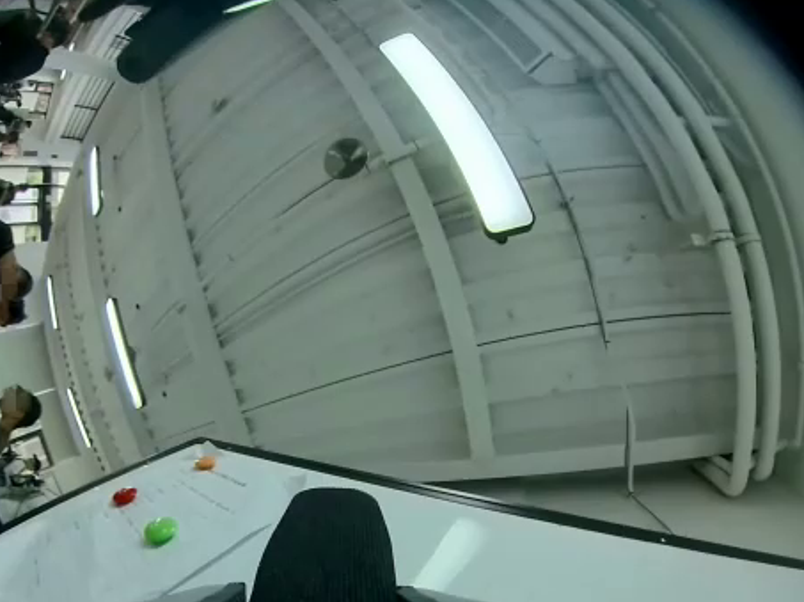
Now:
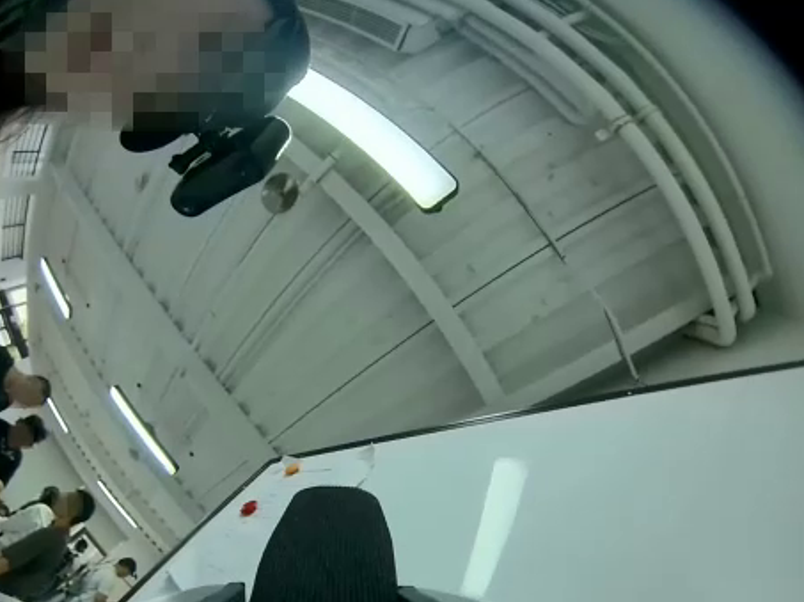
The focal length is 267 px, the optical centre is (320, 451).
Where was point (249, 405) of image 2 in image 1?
[236, 366]
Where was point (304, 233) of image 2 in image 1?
[355, 211]
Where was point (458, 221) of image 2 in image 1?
[518, 261]
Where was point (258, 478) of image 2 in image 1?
[170, 457]
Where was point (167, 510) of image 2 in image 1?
[124, 441]
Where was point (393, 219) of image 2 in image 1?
[452, 232]
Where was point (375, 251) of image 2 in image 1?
[421, 258]
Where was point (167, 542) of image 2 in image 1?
[112, 469]
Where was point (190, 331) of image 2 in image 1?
[205, 269]
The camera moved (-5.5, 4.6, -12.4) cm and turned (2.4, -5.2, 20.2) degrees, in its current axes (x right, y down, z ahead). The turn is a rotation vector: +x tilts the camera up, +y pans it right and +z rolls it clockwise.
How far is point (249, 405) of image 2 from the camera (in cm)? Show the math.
Match in image 1: (236, 366)
Lens distortion: small
With the camera's turn undone = (236, 366) rotated by (-2.4, 5.2, -20.2) degrees = (241, 409)
Shift in x = 241 − 249 = -8 px, too small to triangulate
Estimated depth ≈ 224.2 cm
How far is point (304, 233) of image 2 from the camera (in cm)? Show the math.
Match in image 1: (355, 211)
Lens distortion: too large to triangulate
Estimated depth ≈ 134.0 cm
